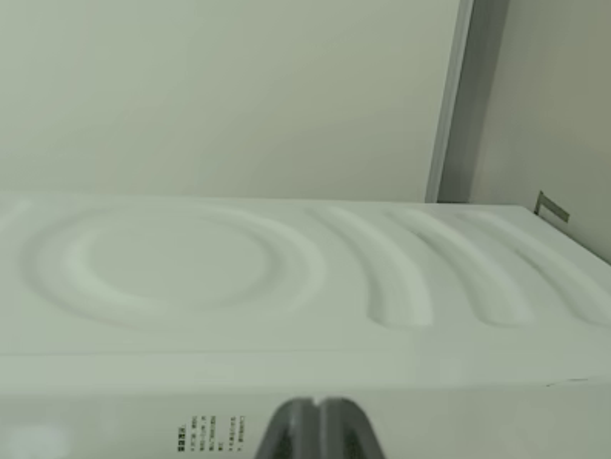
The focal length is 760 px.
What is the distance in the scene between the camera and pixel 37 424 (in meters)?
0.484

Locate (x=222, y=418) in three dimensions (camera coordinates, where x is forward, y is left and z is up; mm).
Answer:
(492, 57, -124)

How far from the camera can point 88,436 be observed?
0.490m

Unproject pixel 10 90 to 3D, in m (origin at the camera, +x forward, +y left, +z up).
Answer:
(0.982, 0.363, 0.165)

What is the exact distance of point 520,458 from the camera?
0.525m

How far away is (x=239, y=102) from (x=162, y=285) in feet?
1.464

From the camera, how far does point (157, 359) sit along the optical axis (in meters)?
0.520

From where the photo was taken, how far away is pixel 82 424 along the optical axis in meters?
0.487

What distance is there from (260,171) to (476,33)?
0.361 metres

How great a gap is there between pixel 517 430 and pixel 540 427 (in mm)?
17

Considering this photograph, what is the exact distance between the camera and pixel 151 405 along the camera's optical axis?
0.487 meters

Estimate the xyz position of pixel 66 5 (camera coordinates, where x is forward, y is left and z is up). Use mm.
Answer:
(965, 281, 255)

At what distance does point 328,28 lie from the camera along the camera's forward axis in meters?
1.014

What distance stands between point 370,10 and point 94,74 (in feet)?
1.135

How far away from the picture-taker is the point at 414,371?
514 millimetres

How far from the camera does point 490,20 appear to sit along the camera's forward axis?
3.619ft
